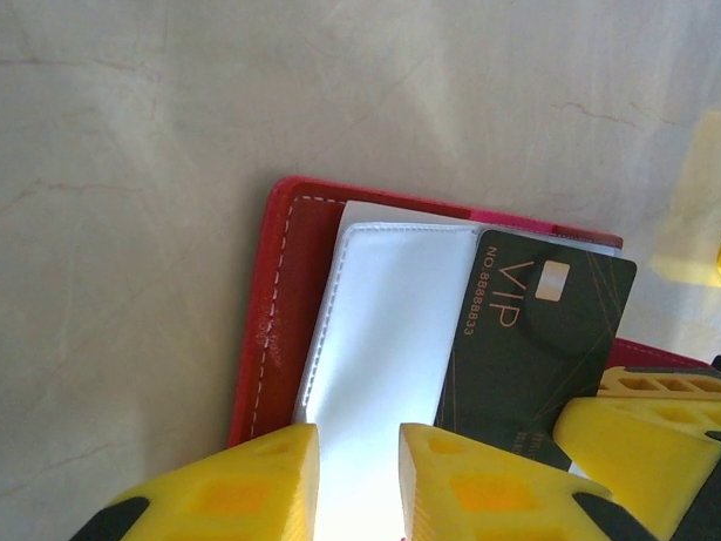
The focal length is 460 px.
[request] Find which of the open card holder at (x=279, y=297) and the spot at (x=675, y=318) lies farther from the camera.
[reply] I'd go with the spot at (x=675, y=318).
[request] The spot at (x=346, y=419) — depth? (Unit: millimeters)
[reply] Close to 100 millimeters.
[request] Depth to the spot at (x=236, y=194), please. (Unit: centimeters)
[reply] Looks like 7.5 centimeters.
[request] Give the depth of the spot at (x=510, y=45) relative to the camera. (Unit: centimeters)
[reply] Roughly 11.2 centimeters from the viewpoint.
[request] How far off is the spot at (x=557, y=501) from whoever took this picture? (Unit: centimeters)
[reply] The depth is 6.1 centimeters.
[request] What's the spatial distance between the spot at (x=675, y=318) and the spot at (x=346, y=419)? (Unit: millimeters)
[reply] Somewhere around 288 millimeters.
